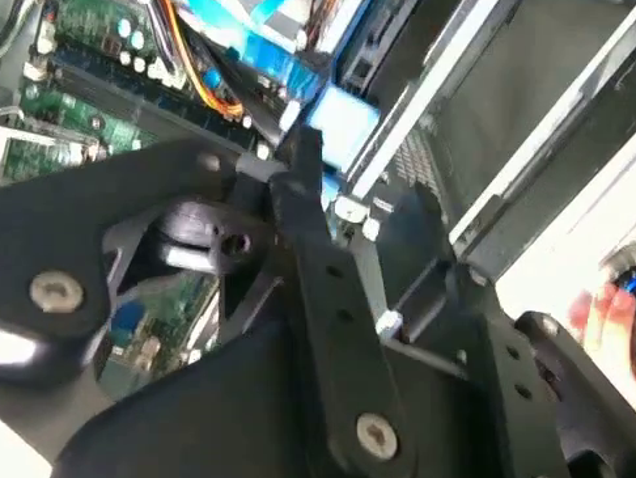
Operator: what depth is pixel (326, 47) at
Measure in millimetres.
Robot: around 188 mm
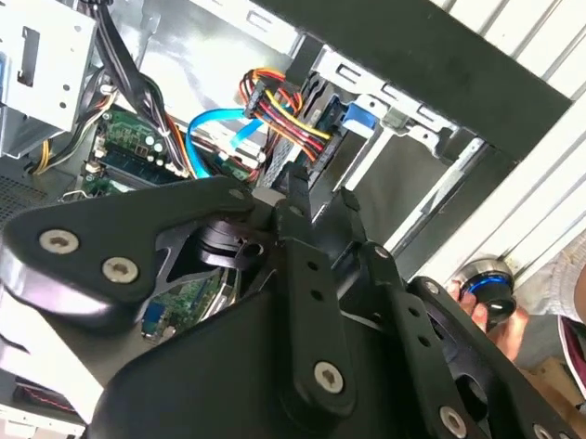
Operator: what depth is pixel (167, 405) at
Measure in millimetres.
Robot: around 54 mm
